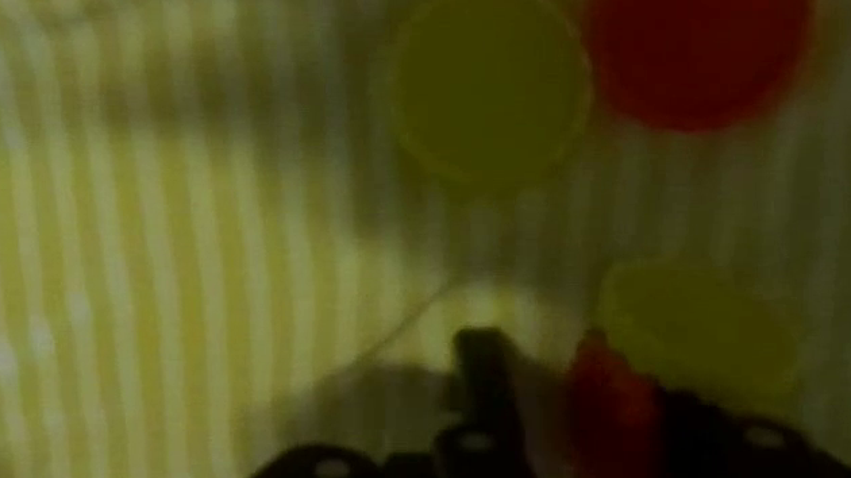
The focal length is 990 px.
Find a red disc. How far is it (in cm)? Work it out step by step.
Location: (700, 2)
Edge pixels: (589, 5), (807, 36)
Size in pixels = √((807 - 589)² + (36 - 5)²) = 220 px
Physical size ≈ 3.2 cm
Depth = focal length · physical size / size in pixels = 990 · 3.2 / 220 = 14.4 cm
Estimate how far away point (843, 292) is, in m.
0.16
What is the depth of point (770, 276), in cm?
16.0
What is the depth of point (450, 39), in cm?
15.2
